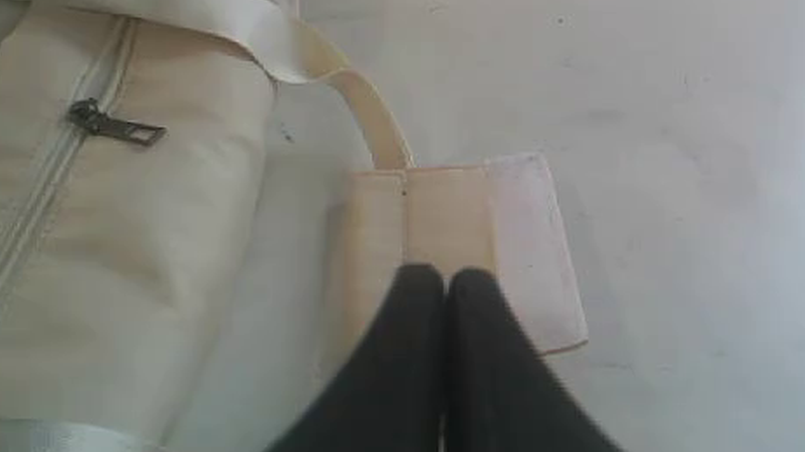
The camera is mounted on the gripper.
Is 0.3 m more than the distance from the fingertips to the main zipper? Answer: Yes.
